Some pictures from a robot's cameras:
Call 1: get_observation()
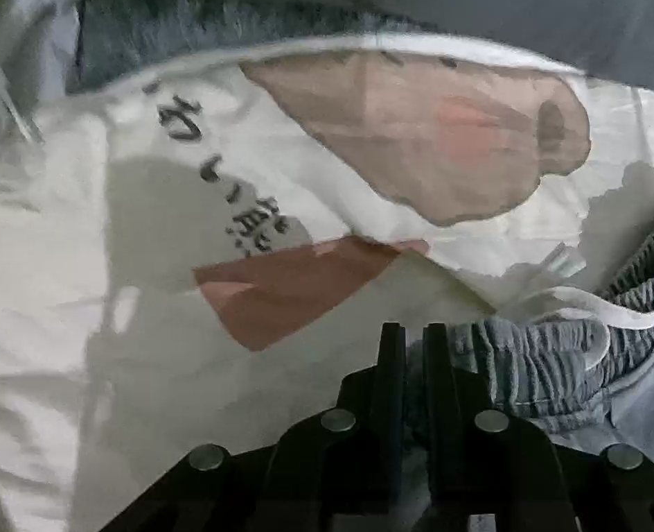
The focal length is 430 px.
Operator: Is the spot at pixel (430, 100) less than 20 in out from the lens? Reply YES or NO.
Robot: YES
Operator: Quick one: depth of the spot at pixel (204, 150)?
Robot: Approximately 6.0 in.
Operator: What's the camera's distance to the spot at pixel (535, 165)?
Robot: Close to 8.3 in.
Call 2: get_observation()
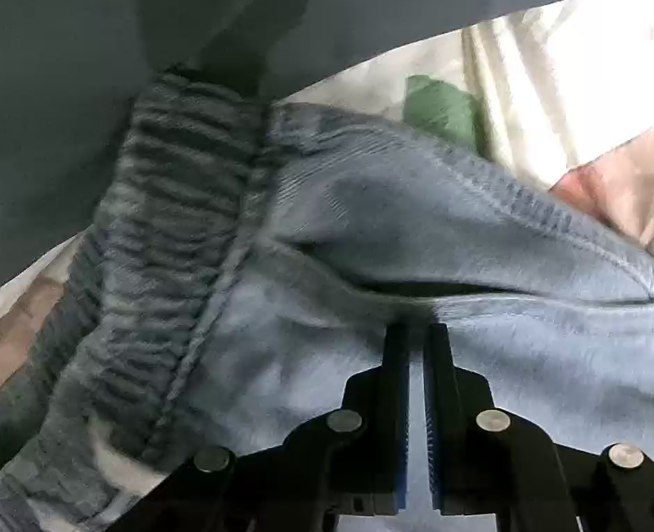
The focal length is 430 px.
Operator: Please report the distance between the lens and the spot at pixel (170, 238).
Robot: I'd say 5.2 in.
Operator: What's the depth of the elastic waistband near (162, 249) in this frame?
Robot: 5.2 in.
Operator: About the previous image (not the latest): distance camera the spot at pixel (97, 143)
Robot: The depth is 5.3 in.
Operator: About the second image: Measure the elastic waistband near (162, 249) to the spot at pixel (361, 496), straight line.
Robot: Roughly 3.8 in in a straight line.
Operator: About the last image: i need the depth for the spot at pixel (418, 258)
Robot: The depth is 5.0 in.
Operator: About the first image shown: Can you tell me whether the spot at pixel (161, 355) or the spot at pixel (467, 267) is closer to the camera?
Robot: The spot at pixel (161, 355), I think.
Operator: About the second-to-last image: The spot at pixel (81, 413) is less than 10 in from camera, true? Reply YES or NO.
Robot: YES
